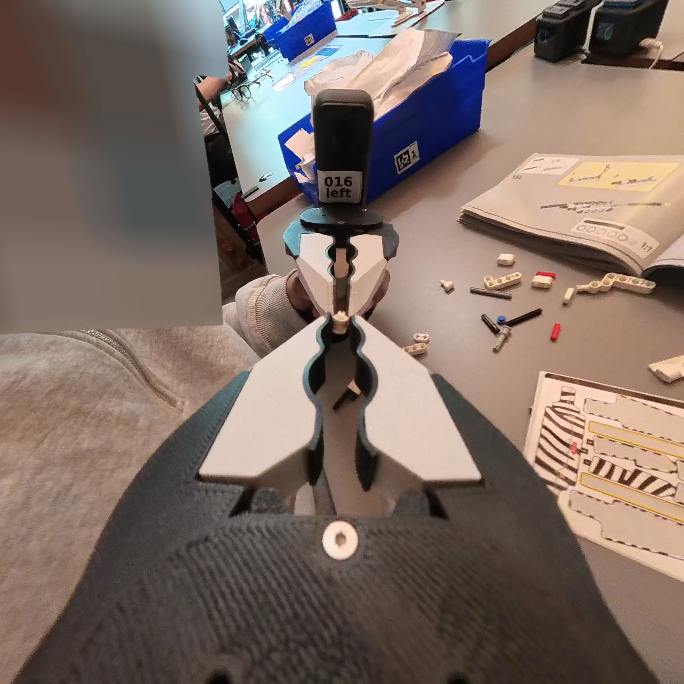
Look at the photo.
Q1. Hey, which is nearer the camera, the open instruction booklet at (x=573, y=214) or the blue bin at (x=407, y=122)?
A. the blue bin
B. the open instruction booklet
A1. B

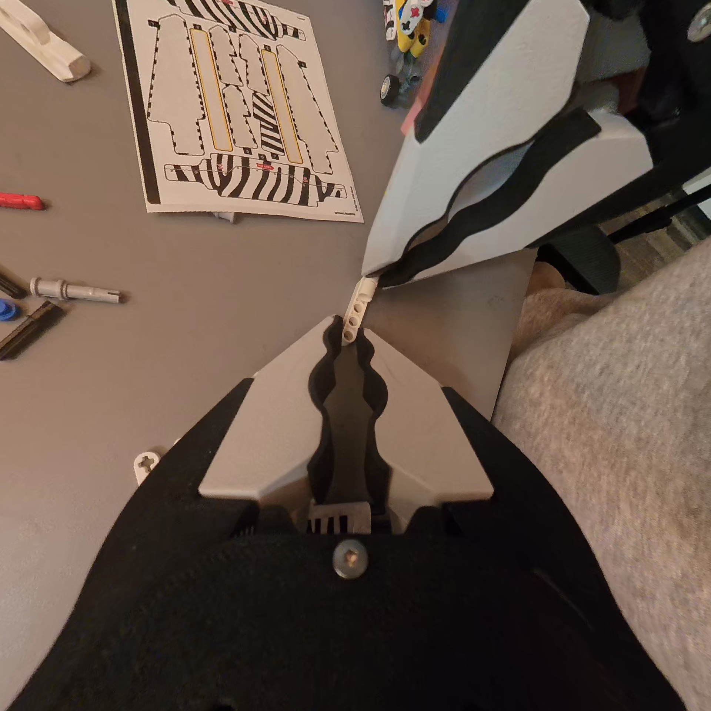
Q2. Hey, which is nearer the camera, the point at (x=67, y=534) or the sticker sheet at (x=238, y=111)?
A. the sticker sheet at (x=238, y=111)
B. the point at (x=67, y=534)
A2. B

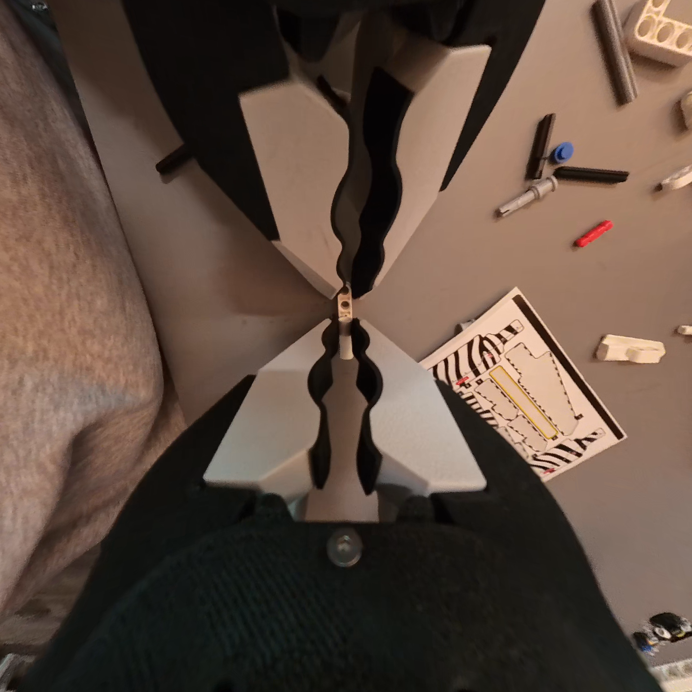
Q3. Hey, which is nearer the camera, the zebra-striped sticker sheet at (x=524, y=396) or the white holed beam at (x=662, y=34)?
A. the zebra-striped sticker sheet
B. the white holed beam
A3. B

